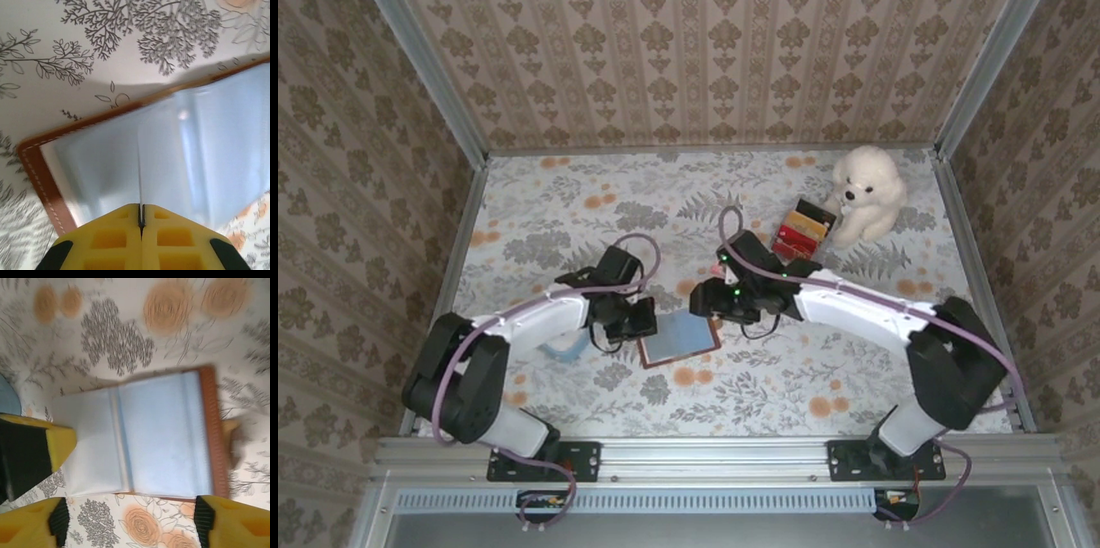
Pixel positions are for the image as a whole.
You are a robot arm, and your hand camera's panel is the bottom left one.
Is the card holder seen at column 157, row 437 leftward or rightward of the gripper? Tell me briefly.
Right, I think.
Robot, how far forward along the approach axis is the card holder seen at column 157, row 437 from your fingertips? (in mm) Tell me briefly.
Something like 92 mm.
